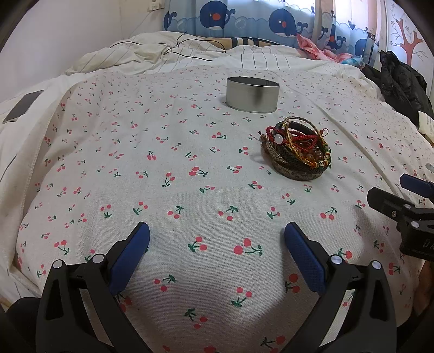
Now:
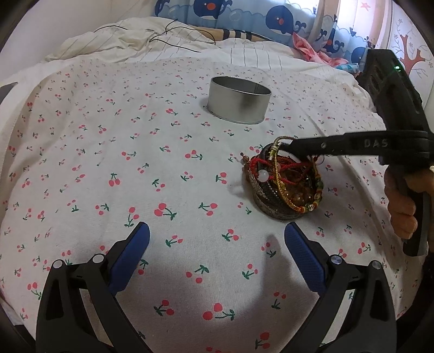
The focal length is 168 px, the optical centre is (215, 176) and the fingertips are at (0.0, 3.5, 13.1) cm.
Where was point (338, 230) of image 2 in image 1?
[351, 188]
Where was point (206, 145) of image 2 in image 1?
[228, 129]
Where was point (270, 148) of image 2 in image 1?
[282, 123]
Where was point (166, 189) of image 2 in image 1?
[198, 158]
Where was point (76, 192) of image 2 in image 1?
[116, 165]
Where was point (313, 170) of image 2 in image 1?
[321, 140]
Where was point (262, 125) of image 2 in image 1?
[275, 113]
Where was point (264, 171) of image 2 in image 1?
[278, 135]
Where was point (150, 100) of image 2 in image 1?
[175, 100]
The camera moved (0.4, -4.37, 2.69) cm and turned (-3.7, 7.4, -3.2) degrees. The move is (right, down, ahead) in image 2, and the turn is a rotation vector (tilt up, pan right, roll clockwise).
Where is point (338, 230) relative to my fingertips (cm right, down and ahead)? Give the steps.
In image 1: (351, 188)
Lens distortion: too large to triangulate
Depth by eye ≈ 13.1 cm
Right of the camera ≈ 12.5 cm
Down from the camera ≈ 5.5 cm
From the fingertips = (right, down, depth) − fingertips = (12.5, 5.5, 13.1) − (0.0, 3.5, 13.1) = (12.5, 2.0, 0.0) cm
Would the fingertips close on that exact spot? no
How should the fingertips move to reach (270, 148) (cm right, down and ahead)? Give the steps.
In image 1: (282, 123)
Lens distortion: too large to triangulate
Depth by eye ≈ 16.2 cm
Right of the camera ≈ 5.5 cm
Down from the camera ≈ -2.9 cm
From the fingertips = (right, down, depth) − fingertips = (5.5, -2.9, 16.2) − (0.0, 3.5, 13.1) = (5.5, -6.4, 3.1) cm
Would the fingertips close on that exact spot? no
